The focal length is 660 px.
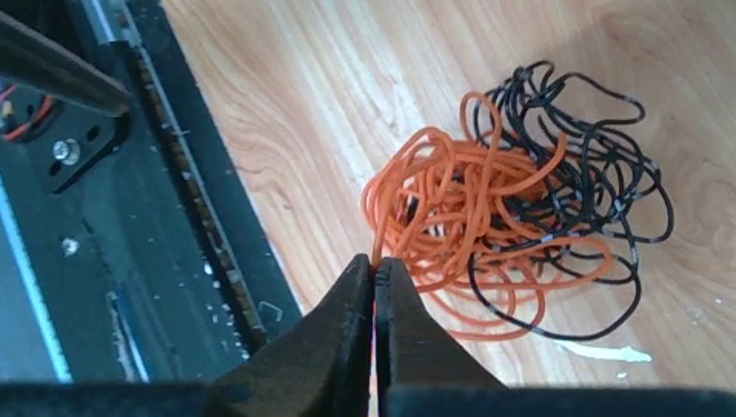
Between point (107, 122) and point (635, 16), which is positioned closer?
point (635, 16)

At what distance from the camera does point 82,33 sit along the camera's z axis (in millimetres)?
365

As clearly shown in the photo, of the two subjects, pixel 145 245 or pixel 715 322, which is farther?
pixel 145 245

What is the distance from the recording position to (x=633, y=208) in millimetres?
224

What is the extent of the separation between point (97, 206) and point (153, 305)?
63 millimetres

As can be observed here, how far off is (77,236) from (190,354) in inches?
3.77

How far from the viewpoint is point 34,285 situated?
38.8 cm

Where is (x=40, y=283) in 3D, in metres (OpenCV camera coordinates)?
(-0.183, 0.042, 0.383)

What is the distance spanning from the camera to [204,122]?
33.1 centimetres

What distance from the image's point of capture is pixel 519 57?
0.244 metres

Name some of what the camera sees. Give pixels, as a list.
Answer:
- orange cable (453, 214)

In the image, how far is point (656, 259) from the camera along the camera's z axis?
0.221 metres

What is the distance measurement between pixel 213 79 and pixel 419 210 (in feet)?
0.546

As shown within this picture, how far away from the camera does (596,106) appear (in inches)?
9.03

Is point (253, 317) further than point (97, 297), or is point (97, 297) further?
point (97, 297)

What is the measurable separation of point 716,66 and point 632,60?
27 mm

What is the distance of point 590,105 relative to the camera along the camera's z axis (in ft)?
0.757

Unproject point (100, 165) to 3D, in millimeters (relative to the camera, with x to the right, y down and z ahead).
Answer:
(-141, -23, 359)
